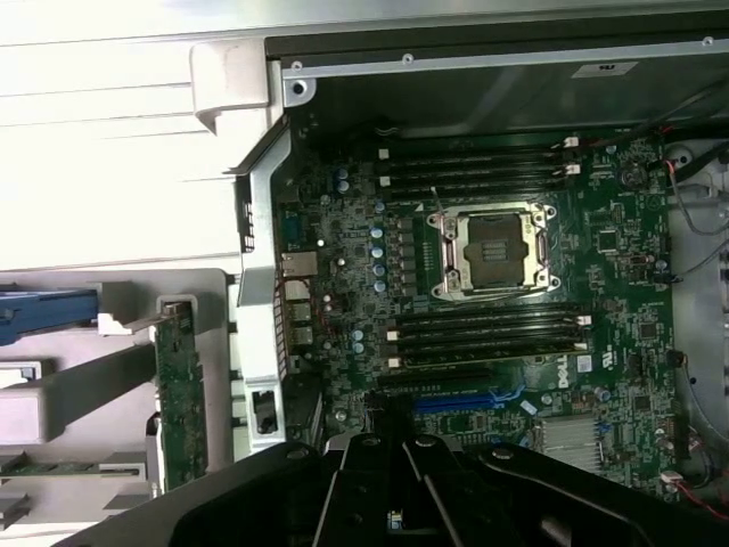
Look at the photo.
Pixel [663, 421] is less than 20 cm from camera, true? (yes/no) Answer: no
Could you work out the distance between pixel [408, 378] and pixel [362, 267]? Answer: around 94 mm
